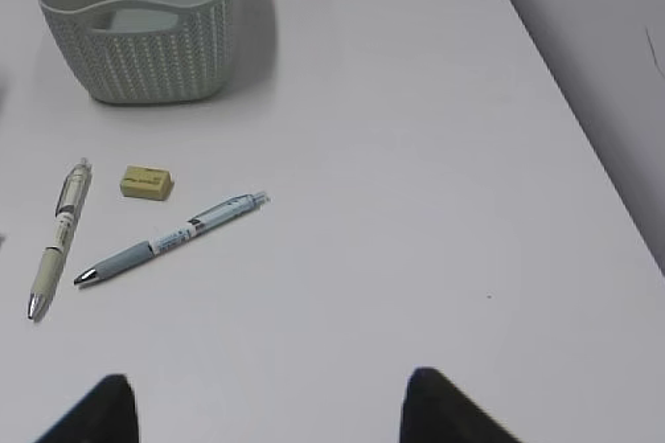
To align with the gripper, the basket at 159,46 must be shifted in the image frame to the right.
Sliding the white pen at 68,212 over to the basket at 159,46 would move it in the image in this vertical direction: up.
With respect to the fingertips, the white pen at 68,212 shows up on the left side of the frame.
